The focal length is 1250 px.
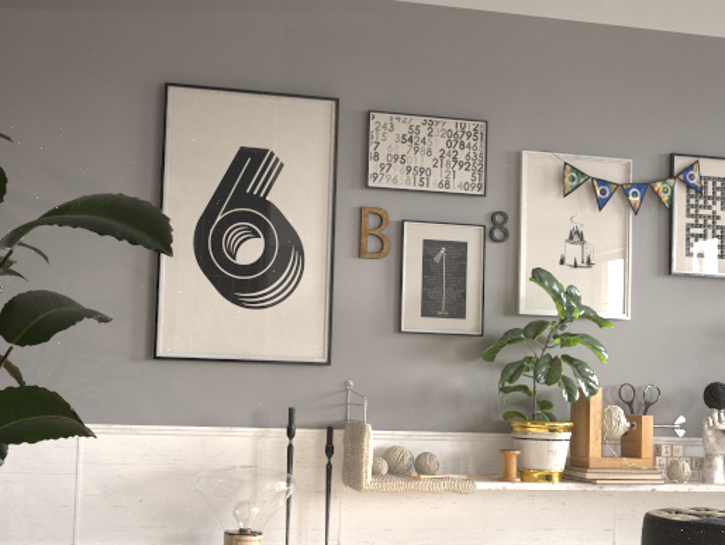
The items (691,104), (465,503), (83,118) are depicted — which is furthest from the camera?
(691,104)

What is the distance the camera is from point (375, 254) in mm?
5784

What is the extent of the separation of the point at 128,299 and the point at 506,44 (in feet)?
7.22

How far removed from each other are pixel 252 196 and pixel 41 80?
1.06 meters

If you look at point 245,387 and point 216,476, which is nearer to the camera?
point 216,476

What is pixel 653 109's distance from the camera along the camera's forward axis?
20.6ft

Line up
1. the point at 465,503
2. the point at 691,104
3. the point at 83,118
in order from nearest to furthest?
the point at 83,118 < the point at 465,503 < the point at 691,104

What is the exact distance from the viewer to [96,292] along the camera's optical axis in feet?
17.8

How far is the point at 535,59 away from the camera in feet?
20.0

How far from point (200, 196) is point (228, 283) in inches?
16.2

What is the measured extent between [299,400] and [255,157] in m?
1.12

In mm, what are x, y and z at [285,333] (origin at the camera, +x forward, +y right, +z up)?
(5623, -351, -274)

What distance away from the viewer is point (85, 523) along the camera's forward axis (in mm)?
5327

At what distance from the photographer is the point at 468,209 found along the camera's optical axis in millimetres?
5948

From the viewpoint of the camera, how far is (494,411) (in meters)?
5.91

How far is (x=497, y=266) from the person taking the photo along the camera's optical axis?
5.97 meters

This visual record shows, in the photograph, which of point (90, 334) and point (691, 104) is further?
point (691, 104)

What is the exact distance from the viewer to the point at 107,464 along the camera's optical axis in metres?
5.37

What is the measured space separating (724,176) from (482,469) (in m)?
1.94

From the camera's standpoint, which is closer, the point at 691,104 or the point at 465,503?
the point at 465,503

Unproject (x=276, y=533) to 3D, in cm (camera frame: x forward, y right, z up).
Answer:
(556, -39, -117)

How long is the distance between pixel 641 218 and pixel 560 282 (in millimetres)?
552

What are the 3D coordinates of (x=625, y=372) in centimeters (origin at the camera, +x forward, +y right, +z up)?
(612, 128, -49)
